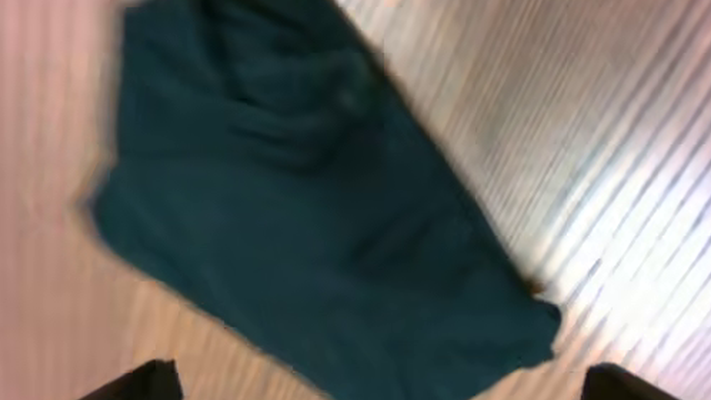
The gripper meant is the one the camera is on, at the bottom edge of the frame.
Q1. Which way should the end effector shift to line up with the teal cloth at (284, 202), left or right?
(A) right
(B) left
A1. (B)

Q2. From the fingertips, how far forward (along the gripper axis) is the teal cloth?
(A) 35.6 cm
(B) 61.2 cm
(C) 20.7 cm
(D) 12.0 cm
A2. (D)

